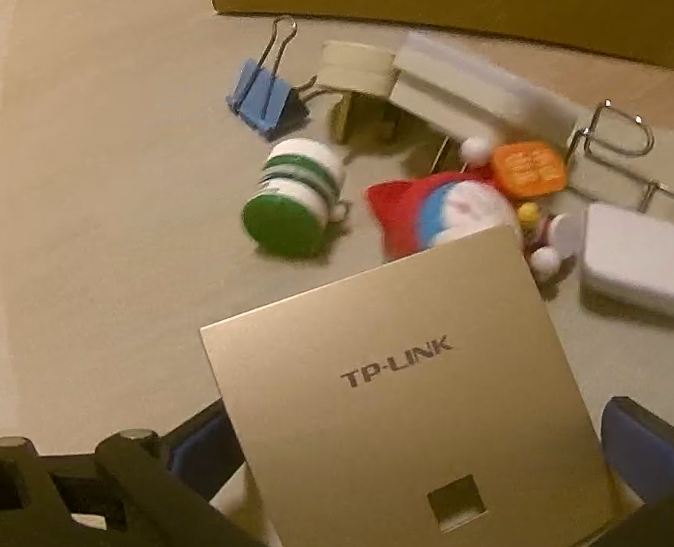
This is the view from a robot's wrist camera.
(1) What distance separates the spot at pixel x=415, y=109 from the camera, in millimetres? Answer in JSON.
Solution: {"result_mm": 203}
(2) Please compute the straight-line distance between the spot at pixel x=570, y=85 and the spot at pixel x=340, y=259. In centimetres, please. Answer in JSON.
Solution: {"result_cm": 15.5}
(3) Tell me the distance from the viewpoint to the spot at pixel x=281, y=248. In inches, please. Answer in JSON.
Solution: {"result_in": 8.2}
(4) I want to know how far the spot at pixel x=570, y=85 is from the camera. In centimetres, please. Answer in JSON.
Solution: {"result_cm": 26.3}
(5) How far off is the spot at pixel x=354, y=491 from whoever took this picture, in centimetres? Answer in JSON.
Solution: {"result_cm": 12.6}
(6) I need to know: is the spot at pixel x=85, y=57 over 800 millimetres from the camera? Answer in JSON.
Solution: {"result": false}
